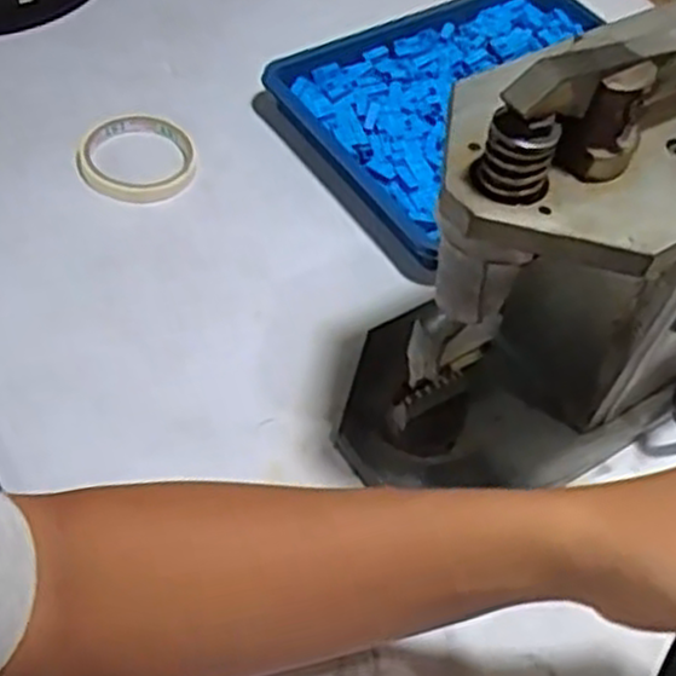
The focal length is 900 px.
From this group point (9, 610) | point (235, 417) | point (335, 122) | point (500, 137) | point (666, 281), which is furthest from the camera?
point (335, 122)

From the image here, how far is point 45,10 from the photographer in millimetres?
752

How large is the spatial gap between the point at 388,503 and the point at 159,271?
1.007 feet

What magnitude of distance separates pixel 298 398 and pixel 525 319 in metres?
0.156

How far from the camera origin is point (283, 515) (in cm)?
39.5

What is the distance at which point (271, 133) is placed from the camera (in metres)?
0.738

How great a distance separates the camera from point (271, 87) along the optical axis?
0.731 metres

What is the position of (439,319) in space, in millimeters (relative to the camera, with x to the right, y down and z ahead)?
(53, -10, 477)

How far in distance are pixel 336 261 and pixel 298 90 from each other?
172mm

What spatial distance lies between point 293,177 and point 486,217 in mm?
330

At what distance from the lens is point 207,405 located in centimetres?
56.7

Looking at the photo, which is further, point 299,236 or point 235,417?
point 299,236

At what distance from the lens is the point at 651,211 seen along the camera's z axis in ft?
1.332

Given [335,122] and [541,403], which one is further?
[335,122]

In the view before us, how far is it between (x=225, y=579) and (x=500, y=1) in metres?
0.631

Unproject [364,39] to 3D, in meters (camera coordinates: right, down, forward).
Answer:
(0.022, -0.256, 0.770)

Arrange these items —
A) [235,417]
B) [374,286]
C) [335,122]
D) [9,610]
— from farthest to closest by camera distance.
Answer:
[335,122] → [374,286] → [235,417] → [9,610]

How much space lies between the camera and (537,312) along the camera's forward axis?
568mm

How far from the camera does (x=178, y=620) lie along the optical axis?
379 mm

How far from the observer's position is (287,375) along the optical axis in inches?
23.38

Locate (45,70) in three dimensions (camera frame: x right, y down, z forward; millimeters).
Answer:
(-247, -225, 742)

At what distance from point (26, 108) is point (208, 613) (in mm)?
491

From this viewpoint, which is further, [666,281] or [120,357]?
[120,357]
